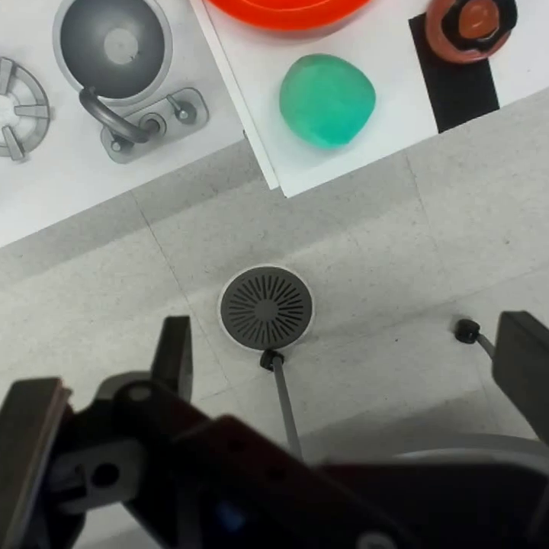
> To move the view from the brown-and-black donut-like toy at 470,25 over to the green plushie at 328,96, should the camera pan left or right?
left
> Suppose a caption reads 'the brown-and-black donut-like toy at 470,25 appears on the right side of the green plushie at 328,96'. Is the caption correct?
yes
